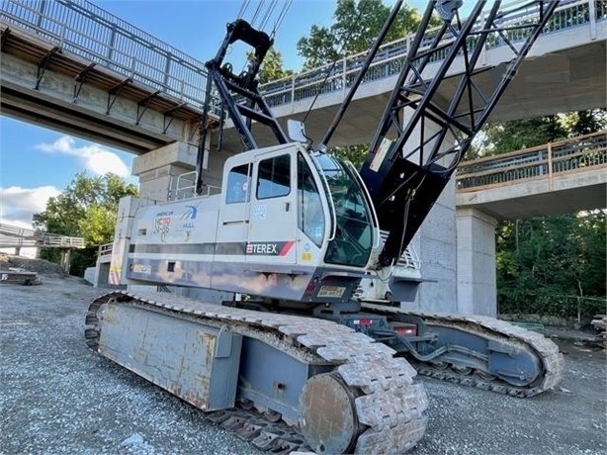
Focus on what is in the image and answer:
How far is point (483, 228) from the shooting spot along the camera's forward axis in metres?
13.0

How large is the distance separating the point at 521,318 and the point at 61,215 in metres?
48.5

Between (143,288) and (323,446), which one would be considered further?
(143,288)

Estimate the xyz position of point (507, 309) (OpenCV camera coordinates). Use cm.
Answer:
(863, 345, 1720)

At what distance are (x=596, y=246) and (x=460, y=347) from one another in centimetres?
1321

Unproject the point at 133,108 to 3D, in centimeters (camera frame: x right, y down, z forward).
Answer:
(-544, -382, 1305)

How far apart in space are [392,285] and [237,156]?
9.30ft

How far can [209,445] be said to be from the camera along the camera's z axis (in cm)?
336

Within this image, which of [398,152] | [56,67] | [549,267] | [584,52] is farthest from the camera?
[549,267]

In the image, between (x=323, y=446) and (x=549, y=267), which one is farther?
(x=549, y=267)

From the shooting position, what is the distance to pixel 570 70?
31.2ft

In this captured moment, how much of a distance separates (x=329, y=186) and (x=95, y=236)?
3635 cm

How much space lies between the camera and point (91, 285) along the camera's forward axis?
845 inches

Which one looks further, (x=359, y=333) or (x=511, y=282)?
(x=511, y=282)

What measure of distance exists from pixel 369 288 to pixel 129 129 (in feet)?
35.8

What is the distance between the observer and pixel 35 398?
4.17 metres

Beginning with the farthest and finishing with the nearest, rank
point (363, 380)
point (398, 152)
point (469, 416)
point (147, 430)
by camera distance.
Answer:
point (398, 152) > point (469, 416) > point (147, 430) > point (363, 380)

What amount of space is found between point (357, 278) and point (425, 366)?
250 cm

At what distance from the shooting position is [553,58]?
29.6ft

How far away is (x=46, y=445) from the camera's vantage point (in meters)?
3.18

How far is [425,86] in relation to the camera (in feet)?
17.5

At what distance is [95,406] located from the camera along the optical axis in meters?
4.08

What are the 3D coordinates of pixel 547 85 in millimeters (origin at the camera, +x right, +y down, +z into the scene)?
(5990, -3487, 10000)
